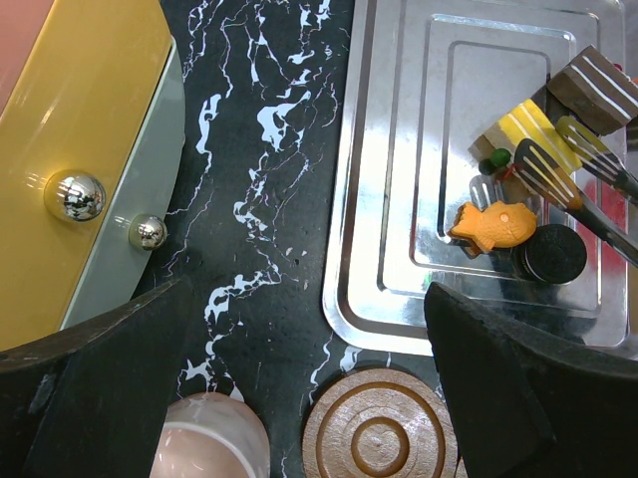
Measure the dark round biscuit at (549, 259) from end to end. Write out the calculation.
Physical size ≈ 4.5 cm
Endpoints: (549, 224), (549, 284)
Apparent size = 284 - 224 = 60 px
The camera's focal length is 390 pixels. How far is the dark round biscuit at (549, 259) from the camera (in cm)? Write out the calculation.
Depth = focal length × physical size / apparent size = 390 × 4.5 / 60 = 29.2 cm
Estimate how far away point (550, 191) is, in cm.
26.7
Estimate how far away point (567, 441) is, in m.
0.066
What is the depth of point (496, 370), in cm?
9.0
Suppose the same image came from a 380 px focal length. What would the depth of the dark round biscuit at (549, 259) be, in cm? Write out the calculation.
Depth = focal length × physical size / apparent size = 380 × 4.5 / 60 = 28.5 cm
